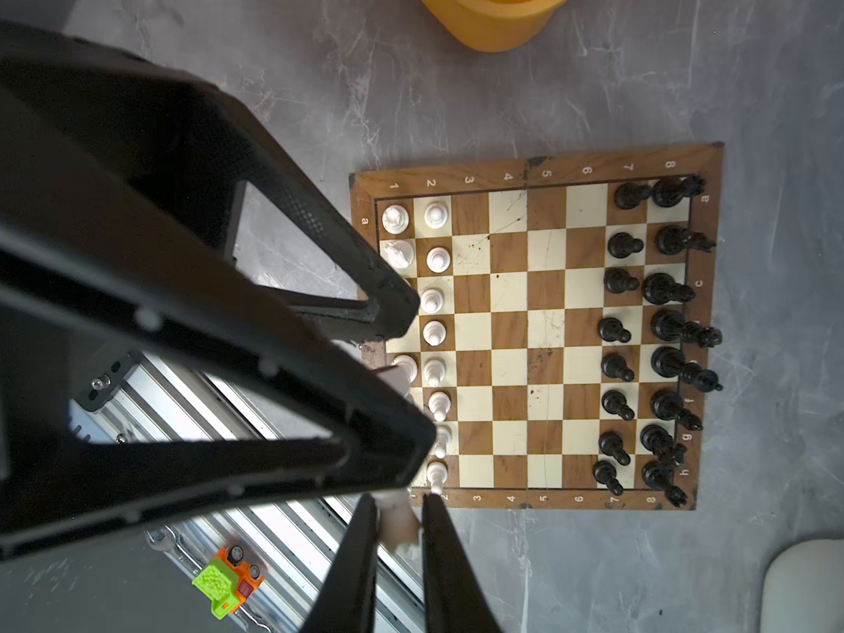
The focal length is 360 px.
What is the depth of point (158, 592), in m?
0.340
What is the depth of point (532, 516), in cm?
29.0
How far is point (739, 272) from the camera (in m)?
0.247
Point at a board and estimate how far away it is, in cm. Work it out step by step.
Pixel: (536, 215)
Opposite edges: (536, 157), (560, 508)
Size in pixels = √((560 − 536)² + (508 − 157)²) = 352 px
Real size ≈ 23.9 cm
Depth = focal length × real size / size in pixels = 360 × 23.9 / 352 = 24.4 cm
